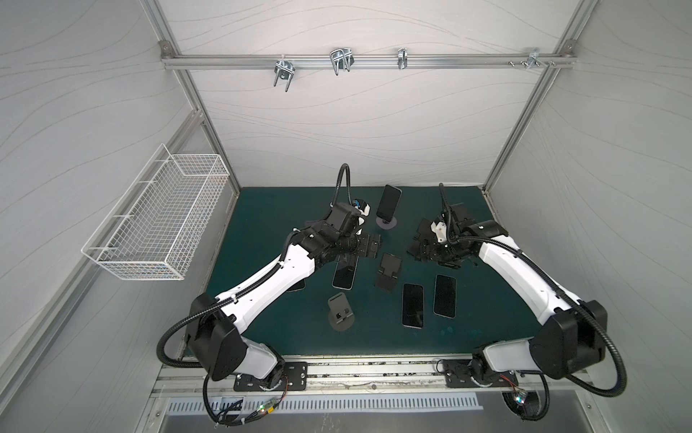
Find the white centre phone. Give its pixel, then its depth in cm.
(338, 280), 93.4 cm
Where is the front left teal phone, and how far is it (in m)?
(444, 286), 0.922 m
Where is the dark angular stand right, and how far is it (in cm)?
(420, 246), 76.2 cm
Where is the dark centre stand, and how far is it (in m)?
(387, 274), 0.915 m
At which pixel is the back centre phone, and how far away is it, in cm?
(391, 196), 100.8 cm
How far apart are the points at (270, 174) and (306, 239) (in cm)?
74.1
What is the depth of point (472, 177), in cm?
124.5
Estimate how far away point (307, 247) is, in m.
0.55
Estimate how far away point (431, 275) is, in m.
0.96
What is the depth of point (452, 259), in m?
0.70
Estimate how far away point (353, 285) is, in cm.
93.0
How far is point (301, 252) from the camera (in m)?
0.53
